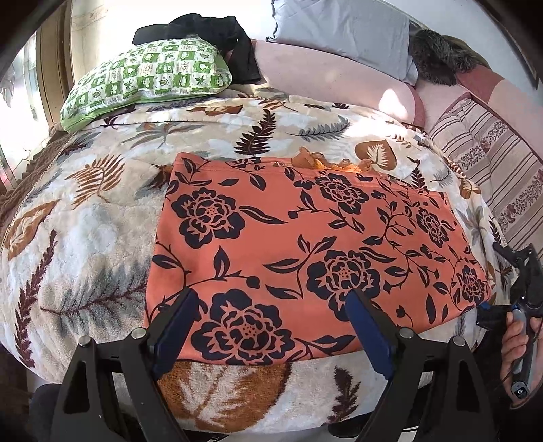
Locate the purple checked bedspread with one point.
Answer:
I can't answer that: there isn't a purple checked bedspread in the photo.
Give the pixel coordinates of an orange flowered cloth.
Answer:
(305, 244)
